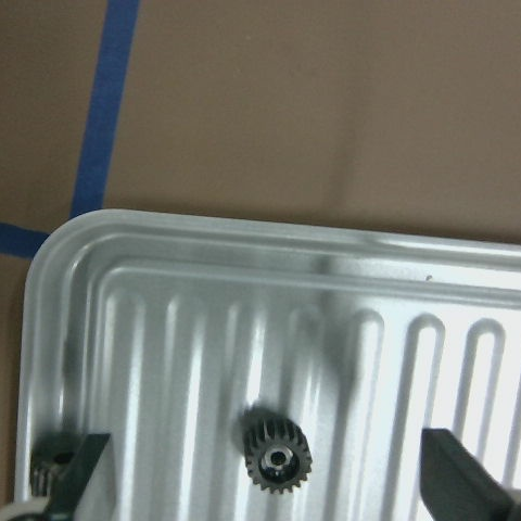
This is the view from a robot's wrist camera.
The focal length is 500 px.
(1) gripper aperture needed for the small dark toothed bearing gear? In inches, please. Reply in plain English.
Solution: Just about 0.8 in.
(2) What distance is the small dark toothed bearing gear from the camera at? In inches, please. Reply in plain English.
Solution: 6.5 in, roughly.
